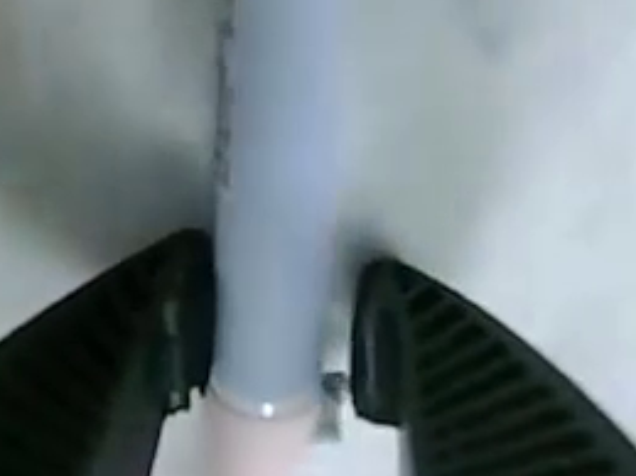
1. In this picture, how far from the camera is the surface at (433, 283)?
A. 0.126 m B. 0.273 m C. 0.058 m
A.
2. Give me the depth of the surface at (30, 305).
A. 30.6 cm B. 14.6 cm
B.
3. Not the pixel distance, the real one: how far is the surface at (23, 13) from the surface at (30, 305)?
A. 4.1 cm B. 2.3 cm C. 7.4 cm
A.
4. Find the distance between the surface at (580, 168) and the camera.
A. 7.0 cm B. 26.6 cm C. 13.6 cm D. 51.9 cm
C.
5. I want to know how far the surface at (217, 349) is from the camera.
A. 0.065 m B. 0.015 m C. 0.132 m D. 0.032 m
C.
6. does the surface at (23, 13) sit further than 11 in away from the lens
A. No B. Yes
A.
